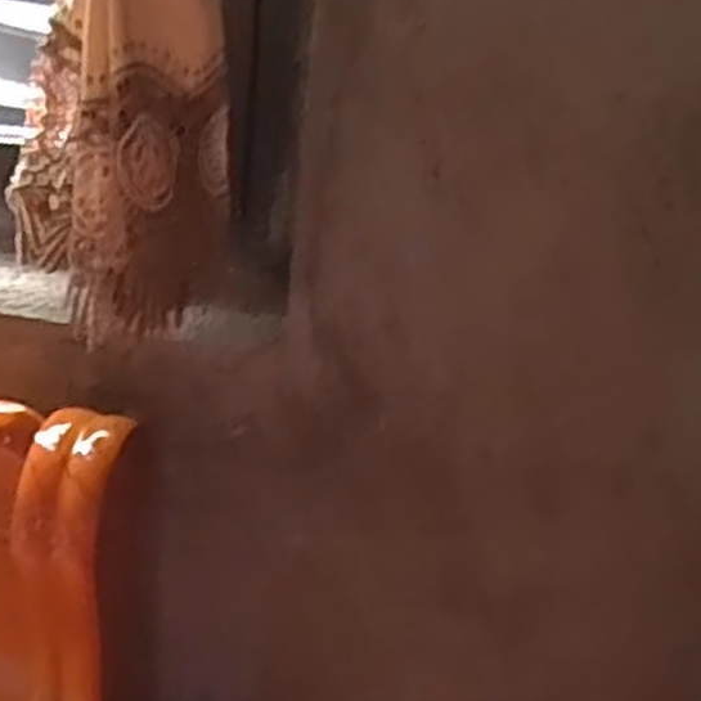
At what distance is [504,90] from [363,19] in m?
0.097

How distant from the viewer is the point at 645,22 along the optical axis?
629 mm

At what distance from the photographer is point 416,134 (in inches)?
26.59

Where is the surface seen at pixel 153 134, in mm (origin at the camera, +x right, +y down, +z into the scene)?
(-117, -128, 612)

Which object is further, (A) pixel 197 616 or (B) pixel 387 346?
(A) pixel 197 616

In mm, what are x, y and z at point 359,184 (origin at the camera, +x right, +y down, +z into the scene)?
(5, -110, 697)

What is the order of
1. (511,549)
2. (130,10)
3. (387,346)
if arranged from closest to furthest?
(130,10) → (387,346) → (511,549)

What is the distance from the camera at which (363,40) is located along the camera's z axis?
0.651m

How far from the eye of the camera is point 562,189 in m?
0.675

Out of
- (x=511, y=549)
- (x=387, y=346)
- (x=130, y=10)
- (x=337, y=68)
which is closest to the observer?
(x=130, y=10)

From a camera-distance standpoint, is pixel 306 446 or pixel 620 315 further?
pixel 306 446

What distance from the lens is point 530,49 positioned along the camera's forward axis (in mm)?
640

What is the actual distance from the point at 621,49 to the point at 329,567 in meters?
0.480

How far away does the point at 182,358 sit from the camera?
775mm

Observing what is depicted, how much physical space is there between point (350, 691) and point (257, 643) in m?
0.104

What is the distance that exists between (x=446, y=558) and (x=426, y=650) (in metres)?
0.121

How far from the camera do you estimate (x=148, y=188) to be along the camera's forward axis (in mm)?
611

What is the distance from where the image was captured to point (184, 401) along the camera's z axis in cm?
79.5

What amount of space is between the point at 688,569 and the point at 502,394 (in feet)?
0.970

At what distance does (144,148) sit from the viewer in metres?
0.605

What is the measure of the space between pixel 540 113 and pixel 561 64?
0.031 metres

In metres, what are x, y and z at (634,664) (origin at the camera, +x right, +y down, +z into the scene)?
(0.265, 0.294, 0.968)

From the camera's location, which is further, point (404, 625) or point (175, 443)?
point (404, 625)
